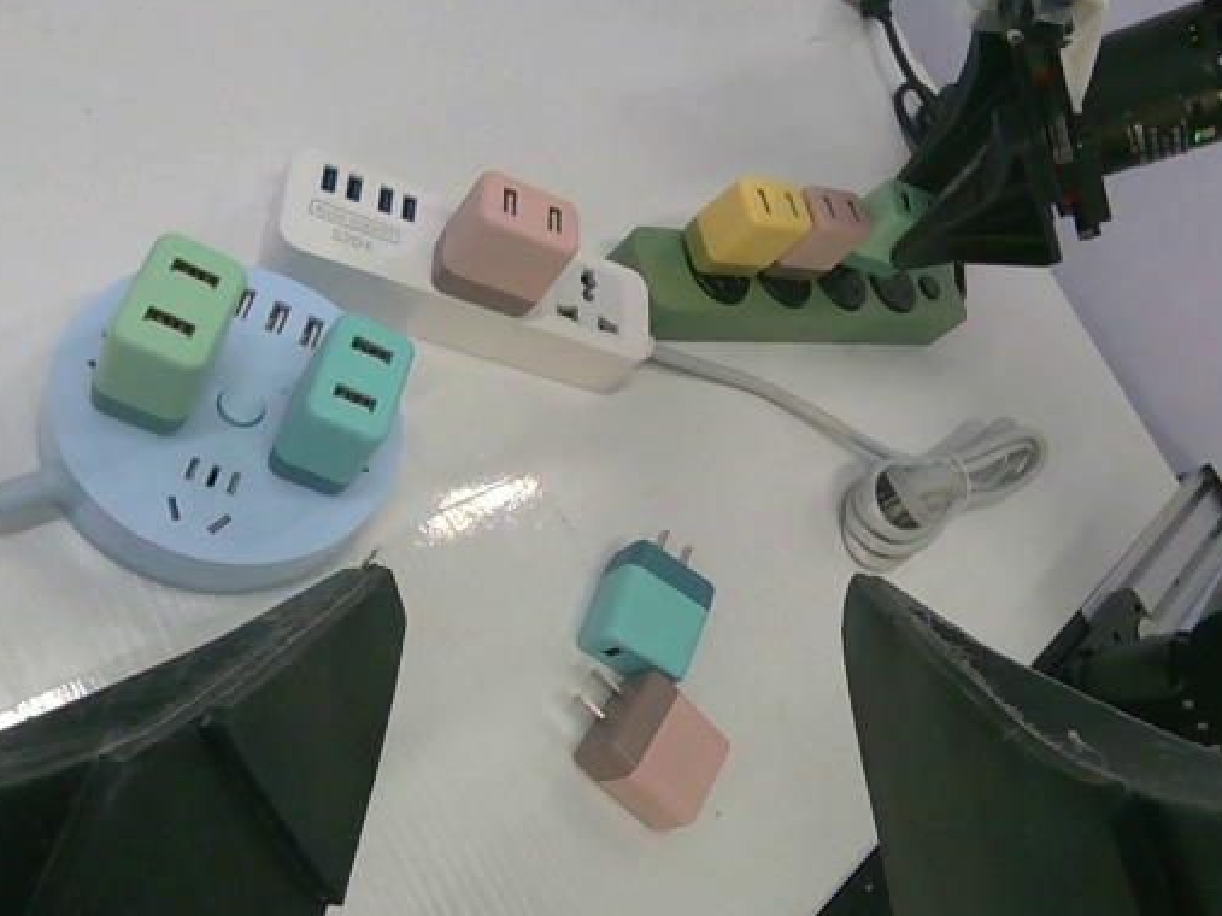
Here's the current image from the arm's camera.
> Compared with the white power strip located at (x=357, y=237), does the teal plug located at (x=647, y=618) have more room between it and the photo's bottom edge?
no
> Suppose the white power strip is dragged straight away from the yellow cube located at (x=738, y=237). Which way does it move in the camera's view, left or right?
left
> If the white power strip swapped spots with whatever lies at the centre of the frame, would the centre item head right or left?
left
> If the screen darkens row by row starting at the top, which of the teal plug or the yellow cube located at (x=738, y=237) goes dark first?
the yellow cube
